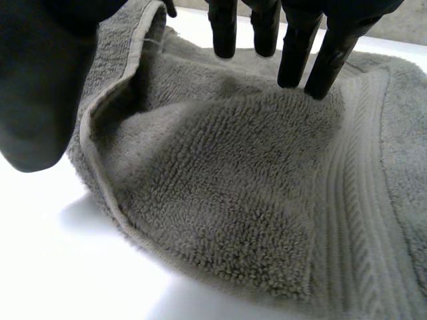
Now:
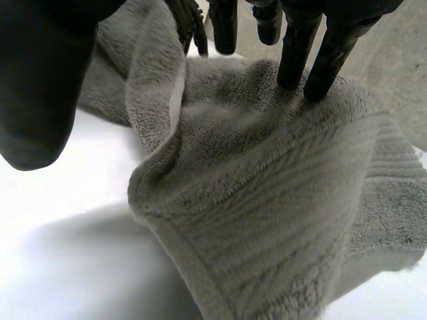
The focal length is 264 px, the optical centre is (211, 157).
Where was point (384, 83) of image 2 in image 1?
out of view
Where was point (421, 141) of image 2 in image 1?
[408, 34]
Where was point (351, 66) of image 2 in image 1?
out of view
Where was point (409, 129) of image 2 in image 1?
[393, 26]
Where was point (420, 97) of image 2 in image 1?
out of view
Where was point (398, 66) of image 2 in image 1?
out of view
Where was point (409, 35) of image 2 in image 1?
out of view
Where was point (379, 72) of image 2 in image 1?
out of view
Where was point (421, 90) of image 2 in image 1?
out of view
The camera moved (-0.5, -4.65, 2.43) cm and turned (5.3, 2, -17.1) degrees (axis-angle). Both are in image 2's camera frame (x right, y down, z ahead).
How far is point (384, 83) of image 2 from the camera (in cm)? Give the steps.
Match in image 1: out of view, so can't triangulate
Depth by eye ≈ 62.7 cm
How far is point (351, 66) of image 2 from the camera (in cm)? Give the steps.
Match in image 1: out of view, so can't triangulate
Depth by eye ≈ 66.9 cm
